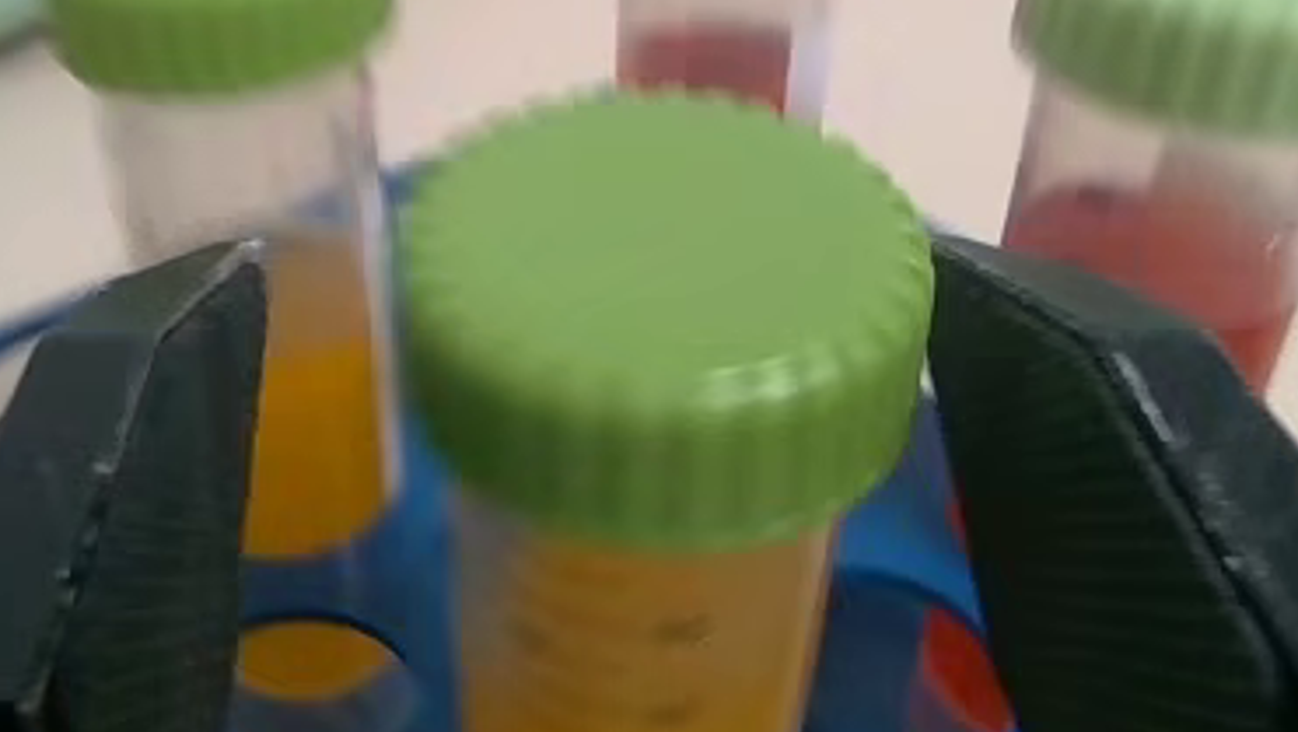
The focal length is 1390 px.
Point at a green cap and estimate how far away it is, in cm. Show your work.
Position in the image: (666, 292)
Endpoints: (407, 322), (925, 322)
Span in the image = 925 - 407 = 518 px
Real span ≈ 2.9 cm
Depth = focal length × real span / span in the image = 1390 × 2.9 / 518 = 7.8 cm
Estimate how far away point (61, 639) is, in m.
0.06
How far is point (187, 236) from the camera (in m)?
0.14
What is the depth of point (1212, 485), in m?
0.07
